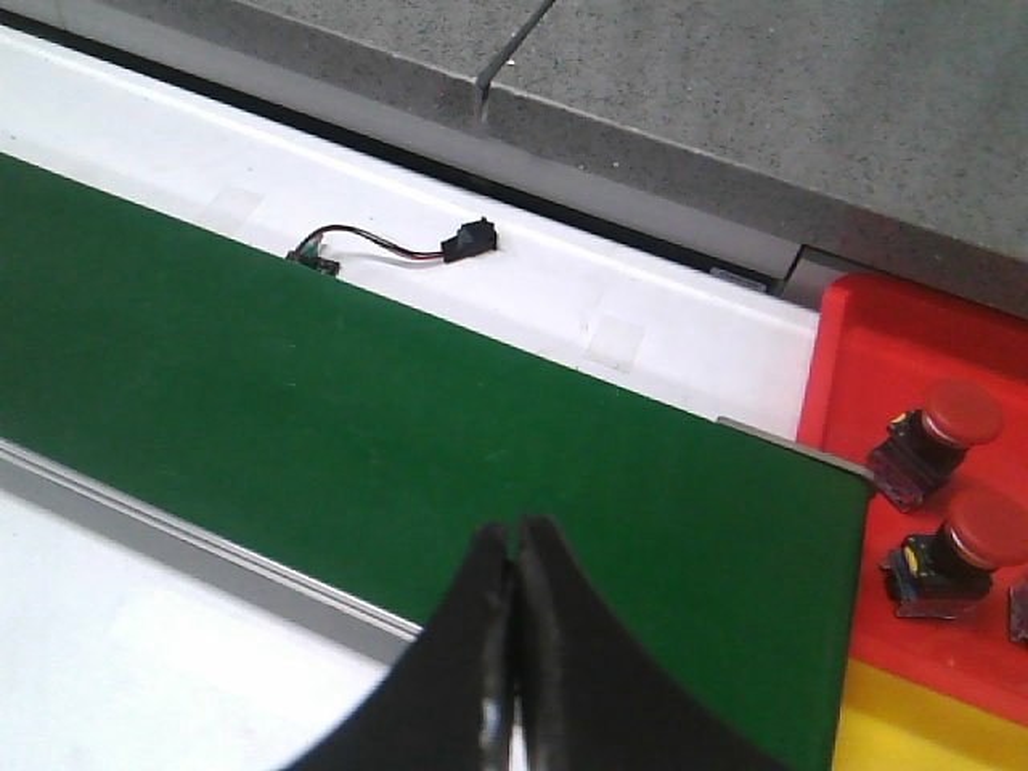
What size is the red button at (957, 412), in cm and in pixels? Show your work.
True size ~ 3.7 cm
Edges: (924, 412), (1001, 412)
Apparent size = 1001 - 924 = 77 px
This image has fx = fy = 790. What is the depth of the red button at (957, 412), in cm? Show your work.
Depth = focal length * true size / apparent size = 790 * 3.7 / 77 = 38.0 cm
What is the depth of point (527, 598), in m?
0.09
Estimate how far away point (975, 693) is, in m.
0.35
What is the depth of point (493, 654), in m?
0.08
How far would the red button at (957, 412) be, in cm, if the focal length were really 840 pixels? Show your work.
Depth = focal length * true size / apparent size = 840 * 3.7 / 77 = 40.4 cm
